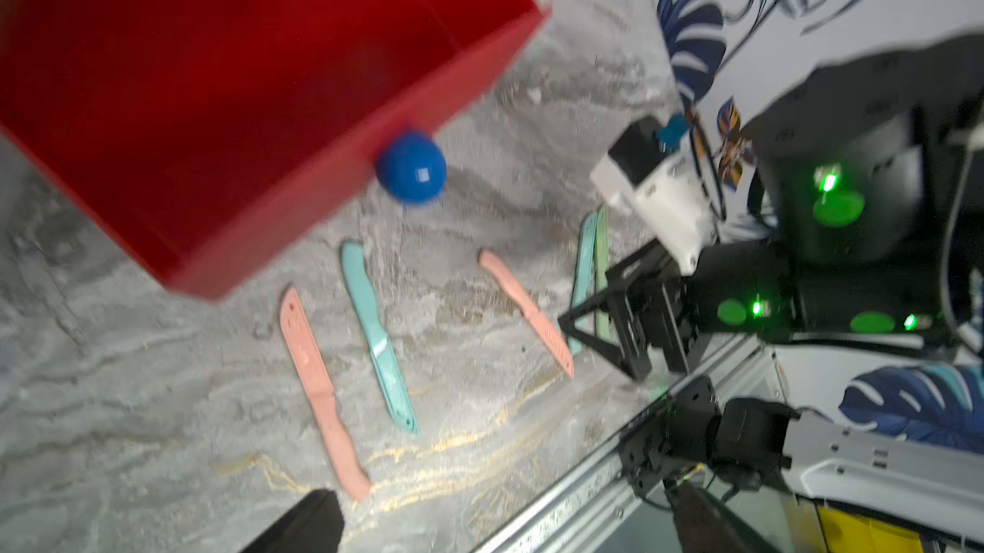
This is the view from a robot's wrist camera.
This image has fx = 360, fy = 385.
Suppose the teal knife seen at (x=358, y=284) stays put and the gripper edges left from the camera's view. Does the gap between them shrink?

yes

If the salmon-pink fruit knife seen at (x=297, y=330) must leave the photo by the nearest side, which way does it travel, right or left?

left

